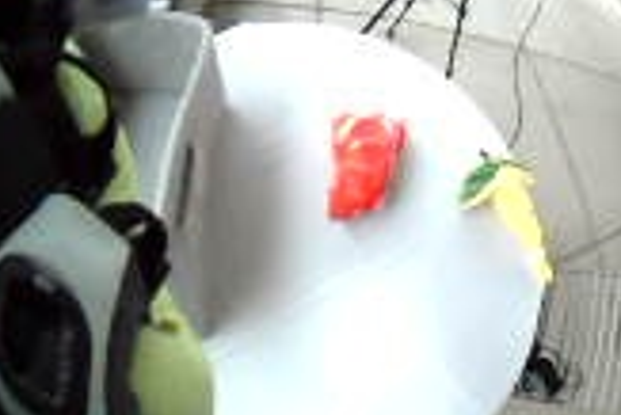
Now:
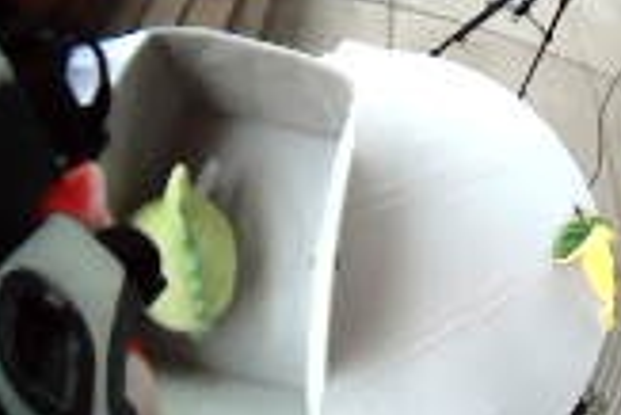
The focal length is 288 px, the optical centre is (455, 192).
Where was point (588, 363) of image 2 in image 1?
[529, 322]
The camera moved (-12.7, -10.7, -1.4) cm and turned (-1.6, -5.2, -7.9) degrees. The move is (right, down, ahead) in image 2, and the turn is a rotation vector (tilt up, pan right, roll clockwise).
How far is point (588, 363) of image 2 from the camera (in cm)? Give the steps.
Same point in image 1: (529, 322)
Lens distortion: too large to triangulate
Depth ≈ 50.5 cm
